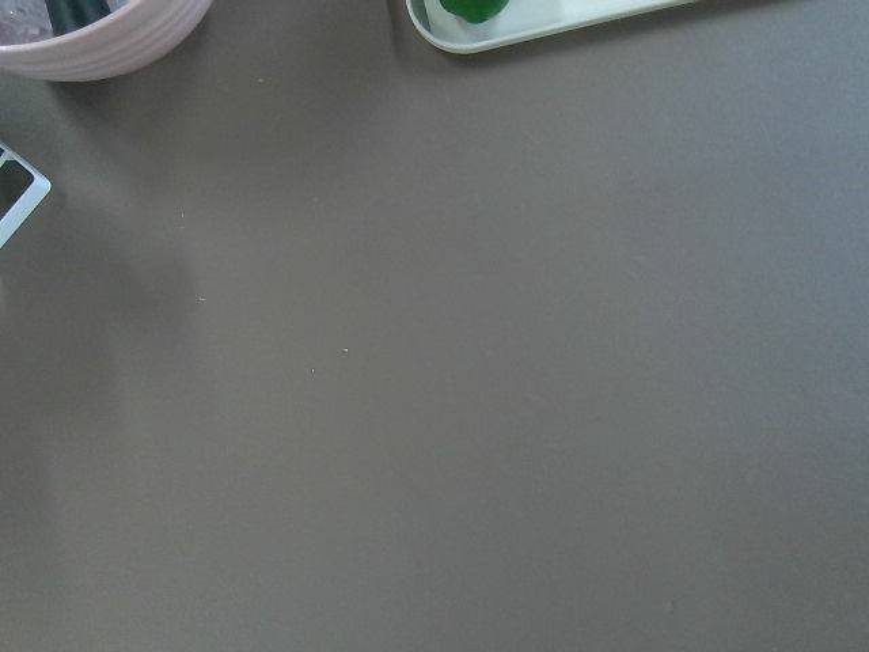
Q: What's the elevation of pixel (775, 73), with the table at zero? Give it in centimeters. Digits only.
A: 0.0
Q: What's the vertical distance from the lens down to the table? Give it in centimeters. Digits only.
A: 36.6
